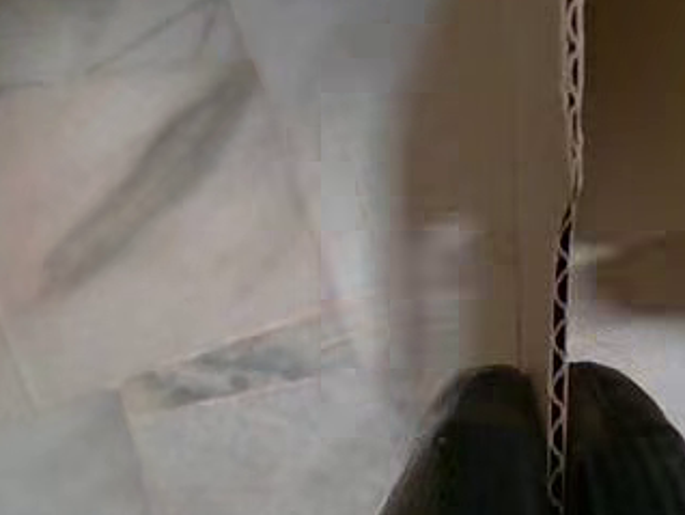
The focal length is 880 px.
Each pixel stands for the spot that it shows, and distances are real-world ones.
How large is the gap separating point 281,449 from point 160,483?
0.340 ft

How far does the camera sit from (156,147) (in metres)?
0.781

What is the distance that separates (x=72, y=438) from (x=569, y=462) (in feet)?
2.381

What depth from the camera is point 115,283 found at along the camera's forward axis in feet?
2.503

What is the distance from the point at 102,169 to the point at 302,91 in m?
0.186

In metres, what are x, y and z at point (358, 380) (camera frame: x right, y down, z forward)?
(0.014, 0.098, 0.694)

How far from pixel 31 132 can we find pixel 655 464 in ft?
2.672

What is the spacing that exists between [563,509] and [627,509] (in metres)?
0.011

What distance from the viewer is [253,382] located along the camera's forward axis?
71.5 centimetres

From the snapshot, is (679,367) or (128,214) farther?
(128,214)

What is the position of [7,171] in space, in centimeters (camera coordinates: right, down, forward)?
(-28.7, -7.3, 81.3)

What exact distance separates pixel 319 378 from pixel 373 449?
0.072m

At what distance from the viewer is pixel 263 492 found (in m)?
0.695

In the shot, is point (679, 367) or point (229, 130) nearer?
point (679, 367)

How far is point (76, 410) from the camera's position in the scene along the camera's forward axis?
748mm

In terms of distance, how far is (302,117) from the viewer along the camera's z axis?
752 mm

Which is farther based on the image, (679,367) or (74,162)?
(74,162)

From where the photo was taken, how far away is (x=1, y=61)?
0.841 metres

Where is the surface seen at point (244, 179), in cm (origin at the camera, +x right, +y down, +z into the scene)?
(-7.9, -6.4, 75.3)

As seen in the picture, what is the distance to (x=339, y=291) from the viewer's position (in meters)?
0.712

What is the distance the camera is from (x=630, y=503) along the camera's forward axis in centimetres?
6.3
